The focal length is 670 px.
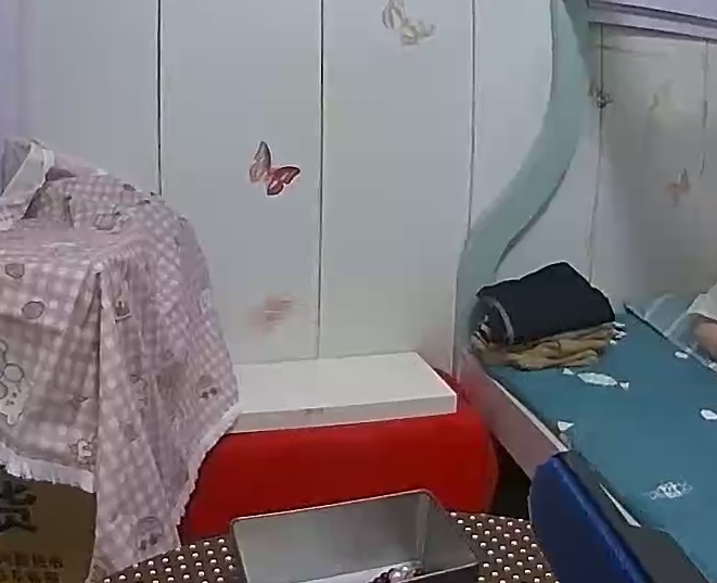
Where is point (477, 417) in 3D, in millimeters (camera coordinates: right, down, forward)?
(287, 297, 1565)

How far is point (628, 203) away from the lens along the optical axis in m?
1.865

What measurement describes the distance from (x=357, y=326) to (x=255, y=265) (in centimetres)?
32.0

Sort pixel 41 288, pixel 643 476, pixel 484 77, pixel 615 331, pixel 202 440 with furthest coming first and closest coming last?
1. pixel 615 331
2. pixel 484 77
3. pixel 202 440
4. pixel 643 476
5. pixel 41 288

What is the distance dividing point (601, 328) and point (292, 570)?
1.369 metres

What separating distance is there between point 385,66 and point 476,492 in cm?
107.9

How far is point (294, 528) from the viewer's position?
0.443m

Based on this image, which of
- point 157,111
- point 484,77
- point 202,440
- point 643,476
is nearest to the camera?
point 643,476

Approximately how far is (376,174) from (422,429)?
0.647 m

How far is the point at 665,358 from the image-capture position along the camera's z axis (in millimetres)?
1623

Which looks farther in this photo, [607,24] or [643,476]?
[607,24]

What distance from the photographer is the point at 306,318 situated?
175.8cm

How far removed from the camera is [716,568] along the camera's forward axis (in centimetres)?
84.0

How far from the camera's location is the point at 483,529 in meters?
0.531

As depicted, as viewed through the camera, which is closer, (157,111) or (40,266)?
(40,266)

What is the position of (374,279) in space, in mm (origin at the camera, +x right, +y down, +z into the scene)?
(43, -31, 1773)

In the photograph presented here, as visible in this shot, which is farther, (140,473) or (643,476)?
(643,476)

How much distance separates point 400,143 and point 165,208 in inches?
25.05

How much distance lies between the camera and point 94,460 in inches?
34.11

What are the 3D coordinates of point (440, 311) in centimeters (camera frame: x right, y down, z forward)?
(22.7, 5.4, 183.5)

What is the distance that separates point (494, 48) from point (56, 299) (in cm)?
130.7

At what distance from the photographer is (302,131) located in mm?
1631

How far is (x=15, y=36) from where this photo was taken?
4.456ft
